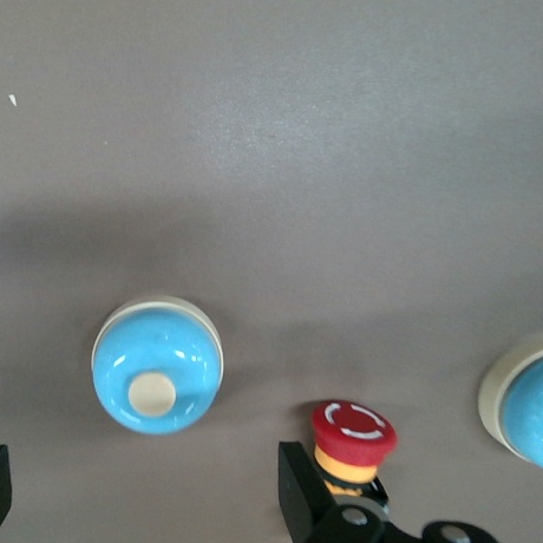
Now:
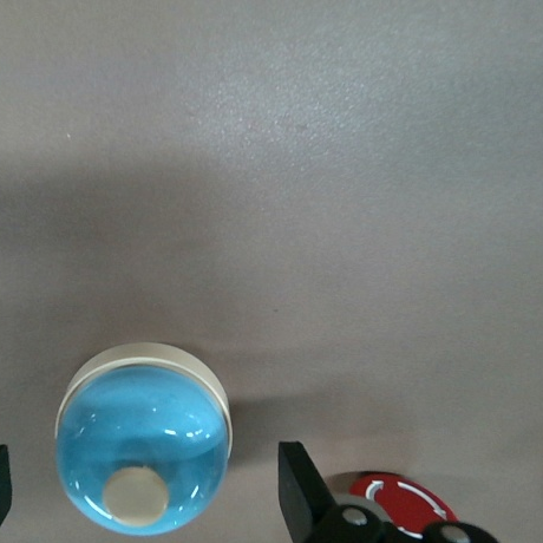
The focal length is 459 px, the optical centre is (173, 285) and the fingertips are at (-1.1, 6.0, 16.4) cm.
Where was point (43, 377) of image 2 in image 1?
[80, 321]
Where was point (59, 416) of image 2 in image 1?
[94, 349]
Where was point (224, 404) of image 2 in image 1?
[219, 345]
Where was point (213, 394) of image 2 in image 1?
[210, 335]
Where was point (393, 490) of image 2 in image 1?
[347, 411]
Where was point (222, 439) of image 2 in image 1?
[216, 367]
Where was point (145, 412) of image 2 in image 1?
[160, 338]
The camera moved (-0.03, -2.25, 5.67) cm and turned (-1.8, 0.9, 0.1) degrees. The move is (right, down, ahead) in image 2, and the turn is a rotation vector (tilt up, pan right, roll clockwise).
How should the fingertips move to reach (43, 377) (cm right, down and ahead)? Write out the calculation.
In image 1: (80, 321)
Lens distortion: small
Without the rotation = (80, 321) rotated by (1.8, -0.9, -0.1) degrees = (73, 307)
Parallax in y = 307 - 377 = -70 px
Pixels from centre = 307 - 285 = 22 px
Depth = (focal length * move down - pixels from centre * move ahead) / parallax = (459 * (-2.25) - 22 * 5.67) / (-70) = (-1032.75 - 124.74) / (-70) = -1157.49 / (-70) = 16.5 cm
Right of the camera = (x - centre x) * depth / focal length = (43 - 173) * 16.5 / 459 = -4.7 cm
Down from the camera = (y - centre y) * depth / focal length = (377 - 285) * 16.5 / 459 = 3.3 cm
From the fingertips = (right, down, depth) - fingertips = (-4.7, 3.3, 16.5) - (-1.1, 6.0, 16.4) = (-3.6, -2.7, 0.1) cm
Between the fingers? no
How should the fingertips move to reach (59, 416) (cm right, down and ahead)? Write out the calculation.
In image 1: (94, 349)
Lens distortion: small
Without the rotation = (94, 349) rotated by (1.8, -0.9, -0.1) degrees = (87, 335)
Parallax in y = 335 - 416 = -81 px
Pixels from centre = 335 - 285 = 50 px
Depth = (focal length * move down - pixels from centre * move ahead) / parallax = (459 * (-2.25) - 50 * 5.67) / (-81) = (-1032.75 - 283.5) / (-81) = -1316.25 / (-81) = 16.2 cm
Right of the camera = (x - centre x) * depth / focal length = (59 - 173) * 16.2 / 459 = -4.0 cm
Down from the camera = (y - centre y) * depth / focal length = (416 - 285) * 16.2 / 459 = 4.6 cm
From the fingertips = (right, down, depth) - fingertips = (-4.0, 4.6, 16.2) - (-1.1, 6.0, 16.4) = (-2.9, -1.4, -0.2) cm
Between the fingers? maybe
